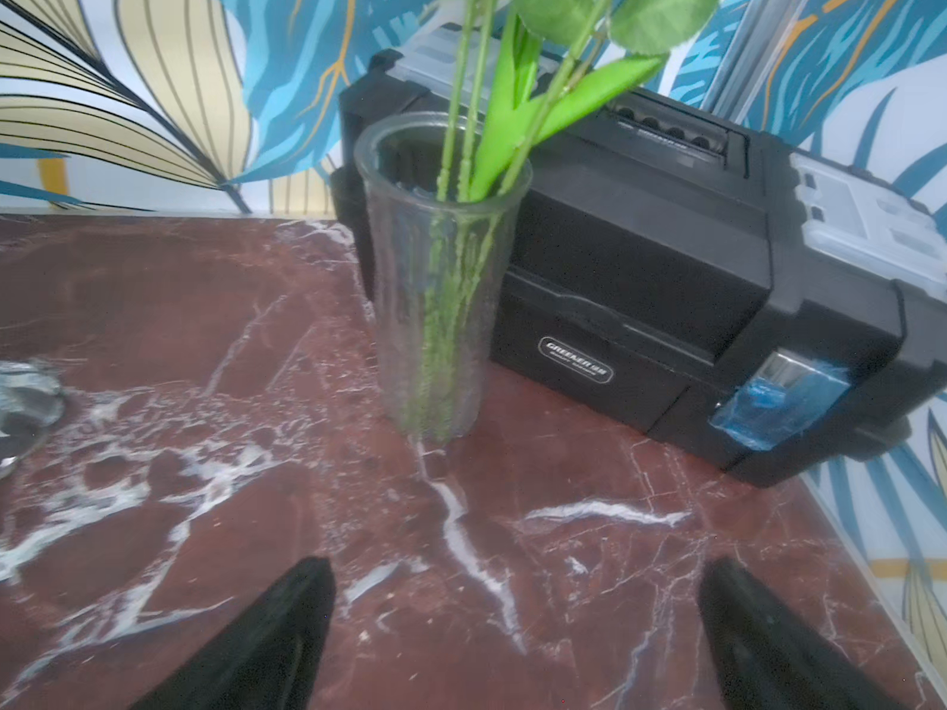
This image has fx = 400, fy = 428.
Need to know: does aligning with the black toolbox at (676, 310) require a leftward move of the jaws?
no
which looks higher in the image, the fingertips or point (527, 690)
the fingertips
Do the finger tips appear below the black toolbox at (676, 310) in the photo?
yes
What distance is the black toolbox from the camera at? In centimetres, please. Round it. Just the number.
25
